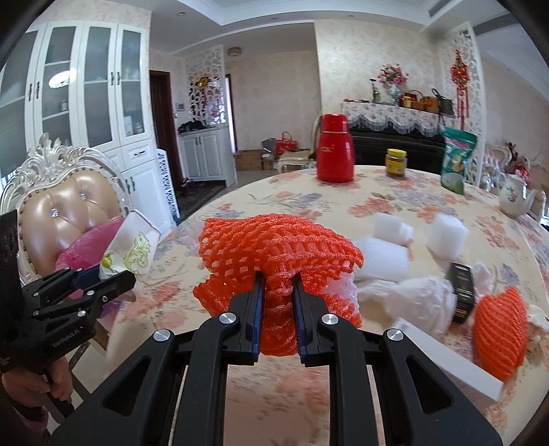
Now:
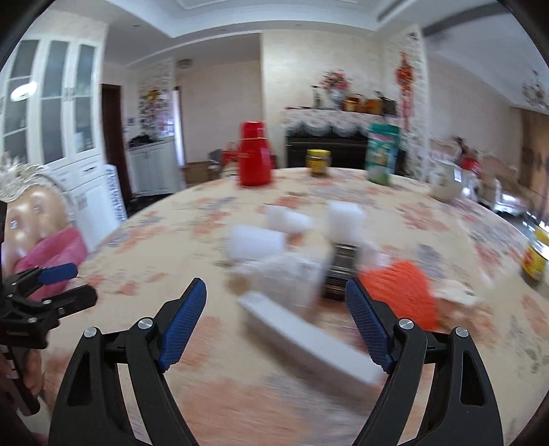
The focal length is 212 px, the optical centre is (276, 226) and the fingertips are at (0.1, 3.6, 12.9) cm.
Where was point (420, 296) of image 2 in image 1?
[523, 321]
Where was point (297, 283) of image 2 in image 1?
[440, 309]
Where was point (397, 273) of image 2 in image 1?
[510, 299]
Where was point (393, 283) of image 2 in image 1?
[508, 309]
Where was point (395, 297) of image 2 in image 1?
[512, 323]
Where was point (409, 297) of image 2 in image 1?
[518, 323]
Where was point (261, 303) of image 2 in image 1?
[410, 332]
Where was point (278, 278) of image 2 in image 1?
[425, 305]
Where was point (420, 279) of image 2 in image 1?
[521, 305]
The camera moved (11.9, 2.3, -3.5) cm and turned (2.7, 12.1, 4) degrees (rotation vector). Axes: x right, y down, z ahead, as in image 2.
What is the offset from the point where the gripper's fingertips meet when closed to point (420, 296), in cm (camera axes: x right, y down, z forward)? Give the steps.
Same point in image 1: (523, 321)
Lens distortion: too large to triangulate
Depth by eye ≈ 17.5 cm
Right of the camera ≈ 15.0 cm
Down from the camera ≈ 7.3 cm
Offset = (right, down, depth) - fingertips = (15.0, 7.3, 17.5) - (0.1, 3.6, 12.9) = (14.9, 3.7, 4.6) cm
If I closed now, would that point be between the fingertips? no
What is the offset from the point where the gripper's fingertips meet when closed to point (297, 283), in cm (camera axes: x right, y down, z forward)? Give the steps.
Same point in image 1: (440, 309)
Lens distortion: too large to triangulate
Depth by eye ≈ 22.6 cm
Right of the camera = (x - centre x) * depth / focal length = (297 - 276) * 22.6 / 212 = 2.2 cm
Down from the camera = (y - centre y) * depth / focal length = (283 - 226) * 22.6 / 212 = 6.1 cm
Offset = (right, down, depth) - fingertips = (2.2, 6.1, 22.6) - (0.1, 3.6, 12.9) = (2.1, 2.5, 9.7) cm
If I closed now, would that point be between the fingertips? no
